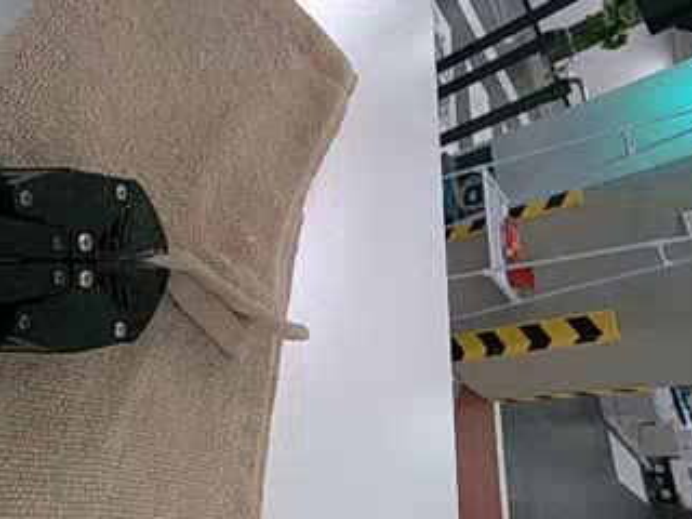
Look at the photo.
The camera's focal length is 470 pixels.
Comparing point x=556, y=204 and point x=349, y=241, the more distant object is point x=556, y=204.
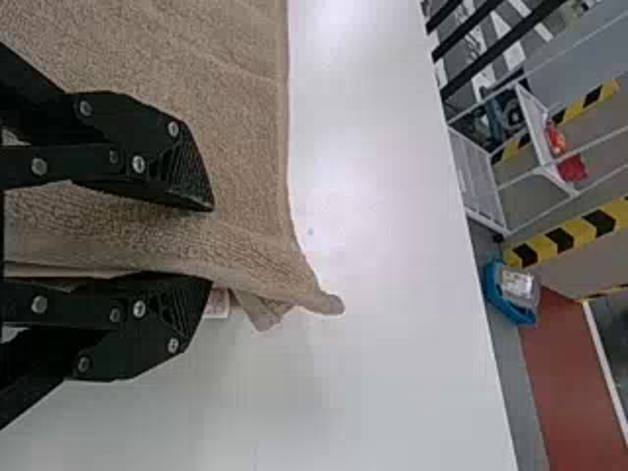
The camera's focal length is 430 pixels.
Comparing point x=530, y=401 and point x=403, y=383, the more distant object is point x=530, y=401.
